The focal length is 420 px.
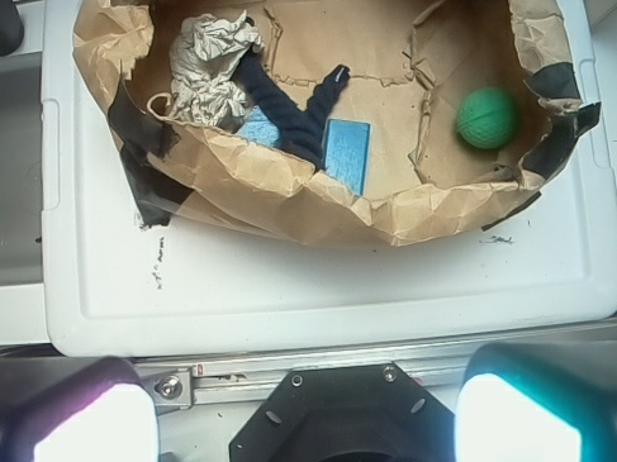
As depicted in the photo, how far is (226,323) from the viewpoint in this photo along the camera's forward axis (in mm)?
280

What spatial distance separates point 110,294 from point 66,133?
0.397ft

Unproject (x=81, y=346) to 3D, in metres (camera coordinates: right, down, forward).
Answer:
(-0.156, 0.079, 0.277)

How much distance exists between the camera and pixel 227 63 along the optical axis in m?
0.274

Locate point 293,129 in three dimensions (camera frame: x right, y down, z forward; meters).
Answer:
(-0.009, -0.064, 0.263)

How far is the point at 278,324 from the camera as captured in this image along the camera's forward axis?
28.1cm

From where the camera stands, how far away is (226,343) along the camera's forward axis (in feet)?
0.914

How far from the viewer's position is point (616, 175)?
29.5 cm

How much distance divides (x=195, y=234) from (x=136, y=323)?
0.073m

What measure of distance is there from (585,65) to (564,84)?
14.1 cm

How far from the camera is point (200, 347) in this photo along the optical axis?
0.278 m

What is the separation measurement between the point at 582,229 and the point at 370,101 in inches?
6.89

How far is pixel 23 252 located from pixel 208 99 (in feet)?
0.624

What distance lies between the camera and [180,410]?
28.0 cm

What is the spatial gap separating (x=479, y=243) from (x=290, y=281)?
0.132 m

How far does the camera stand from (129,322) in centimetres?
27.8

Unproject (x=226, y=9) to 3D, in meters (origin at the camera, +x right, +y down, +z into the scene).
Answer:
(-0.059, -0.160, 0.295)

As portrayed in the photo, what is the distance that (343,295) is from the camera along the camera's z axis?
28.4 cm
